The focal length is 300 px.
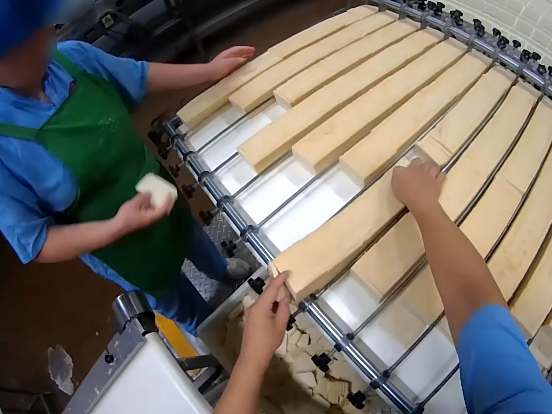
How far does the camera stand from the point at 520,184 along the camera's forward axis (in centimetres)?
47.7

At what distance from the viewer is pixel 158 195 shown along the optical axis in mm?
636

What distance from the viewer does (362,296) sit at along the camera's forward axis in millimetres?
533

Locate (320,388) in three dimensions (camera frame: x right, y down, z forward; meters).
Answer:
(0.130, 0.579, 0.832)

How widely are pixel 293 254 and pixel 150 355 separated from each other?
0.44 m

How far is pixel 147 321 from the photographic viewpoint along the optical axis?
0.67 meters

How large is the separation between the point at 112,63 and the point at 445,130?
862mm

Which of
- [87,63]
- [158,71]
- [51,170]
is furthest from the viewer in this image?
[158,71]

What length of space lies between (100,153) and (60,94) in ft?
0.58

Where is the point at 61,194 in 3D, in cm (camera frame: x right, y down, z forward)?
(-46.0, -2.8, 52.6)

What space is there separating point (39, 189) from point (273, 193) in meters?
0.53

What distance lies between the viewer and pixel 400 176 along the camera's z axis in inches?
20.30

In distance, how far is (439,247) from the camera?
38.7cm

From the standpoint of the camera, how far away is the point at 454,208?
0.50 meters

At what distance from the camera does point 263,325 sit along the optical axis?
16.32 inches

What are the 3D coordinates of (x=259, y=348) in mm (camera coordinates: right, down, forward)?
(-26, 197, 391)

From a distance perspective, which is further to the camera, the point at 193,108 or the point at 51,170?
the point at 193,108

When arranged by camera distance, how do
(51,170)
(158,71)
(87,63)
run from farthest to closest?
(158,71), (87,63), (51,170)

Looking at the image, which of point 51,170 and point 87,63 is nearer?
point 51,170

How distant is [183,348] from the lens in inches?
55.36

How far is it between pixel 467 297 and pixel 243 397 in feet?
1.06

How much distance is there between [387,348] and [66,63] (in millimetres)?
920
